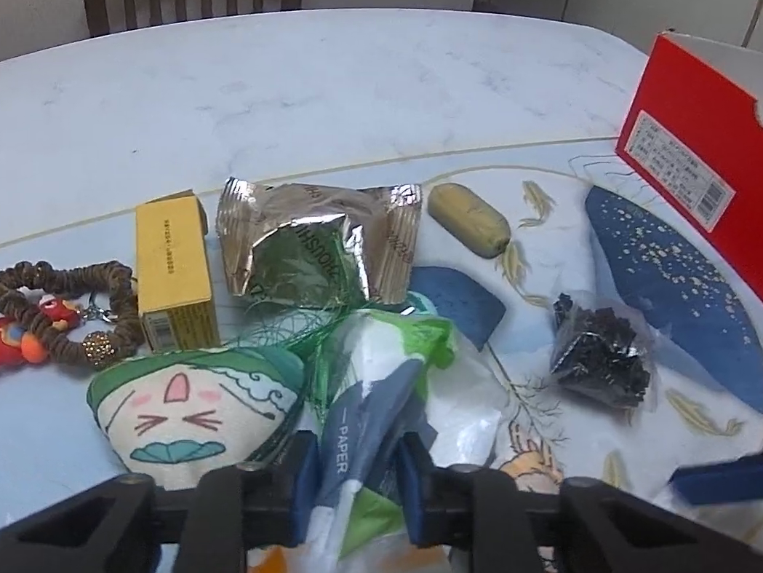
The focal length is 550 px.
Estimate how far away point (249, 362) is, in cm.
18.0
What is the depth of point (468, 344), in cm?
18.3
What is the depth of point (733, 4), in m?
1.492
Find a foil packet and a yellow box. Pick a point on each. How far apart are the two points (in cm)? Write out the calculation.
Foil packet: at (298, 245), depth ~ 22.1 cm
Yellow box: at (177, 311), depth ~ 20.5 cm
Difference in the image plane ~ 5.4 cm
Depth difference = 22.1 - 20.5 = 1.6 cm
Distance = sqrt(difference in the image plane**2 + depth difference**2) = sqrt(5.4**2 + 1.6**2) = 5.6 cm
